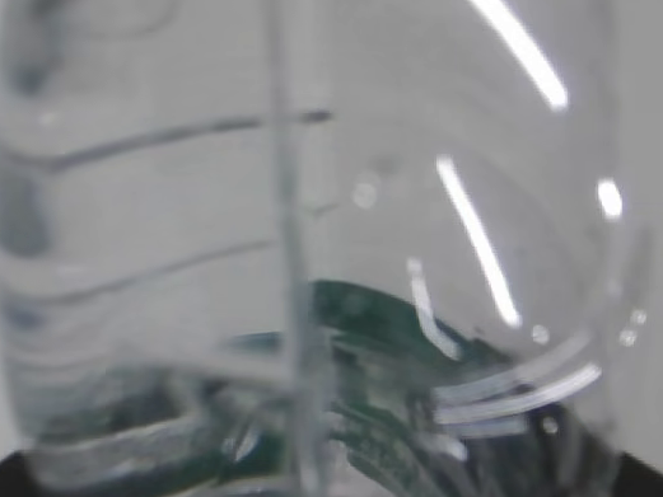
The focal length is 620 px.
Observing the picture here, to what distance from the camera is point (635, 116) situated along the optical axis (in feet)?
1.085

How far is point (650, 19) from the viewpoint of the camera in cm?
32.3

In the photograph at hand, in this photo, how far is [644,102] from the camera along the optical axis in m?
0.327

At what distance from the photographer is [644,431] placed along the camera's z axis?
310 millimetres

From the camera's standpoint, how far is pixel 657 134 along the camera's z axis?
323 millimetres

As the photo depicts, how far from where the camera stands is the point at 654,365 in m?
0.314

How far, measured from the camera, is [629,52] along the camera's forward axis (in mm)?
334

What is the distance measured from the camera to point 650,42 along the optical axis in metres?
0.324
